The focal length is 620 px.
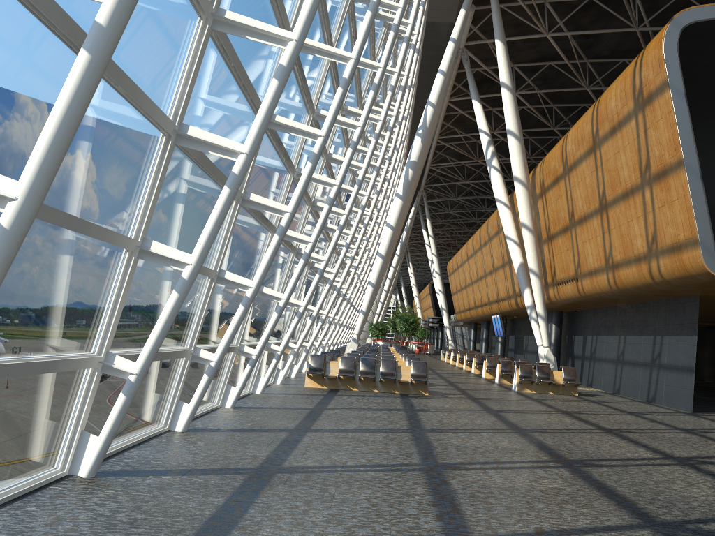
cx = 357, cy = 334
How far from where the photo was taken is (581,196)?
18132mm

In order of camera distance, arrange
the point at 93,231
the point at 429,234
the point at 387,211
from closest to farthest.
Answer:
the point at 93,231 < the point at 387,211 < the point at 429,234

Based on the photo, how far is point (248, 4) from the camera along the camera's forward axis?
661 centimetres

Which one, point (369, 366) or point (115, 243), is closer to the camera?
point (115, 243)

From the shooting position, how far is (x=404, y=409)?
1261cm

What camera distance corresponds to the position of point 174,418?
843 cm

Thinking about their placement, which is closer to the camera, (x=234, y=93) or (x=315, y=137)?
(x=234, y=93)

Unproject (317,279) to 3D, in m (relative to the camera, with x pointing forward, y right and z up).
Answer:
(13.71, -0.89, 1.23)

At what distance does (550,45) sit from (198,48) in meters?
32.1

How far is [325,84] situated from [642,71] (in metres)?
7.00

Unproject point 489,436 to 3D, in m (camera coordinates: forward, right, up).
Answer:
(9.69, 2.07, -1.60)

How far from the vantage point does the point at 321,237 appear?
57.0ft

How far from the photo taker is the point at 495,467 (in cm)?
734

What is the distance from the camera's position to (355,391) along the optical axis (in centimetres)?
1593

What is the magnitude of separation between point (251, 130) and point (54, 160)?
9.51ft

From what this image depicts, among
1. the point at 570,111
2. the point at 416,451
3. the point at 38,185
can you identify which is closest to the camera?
the point at 38,185

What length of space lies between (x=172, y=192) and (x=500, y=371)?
1772 cm

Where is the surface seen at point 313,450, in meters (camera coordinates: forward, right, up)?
(7.66, -0.55, -1.44)

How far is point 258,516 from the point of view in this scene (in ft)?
15.9

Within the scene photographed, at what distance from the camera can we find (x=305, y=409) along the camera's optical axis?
38.1 ft

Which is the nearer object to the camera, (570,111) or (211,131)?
(211,131)

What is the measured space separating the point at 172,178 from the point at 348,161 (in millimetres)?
5385

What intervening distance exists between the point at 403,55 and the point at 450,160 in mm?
41451
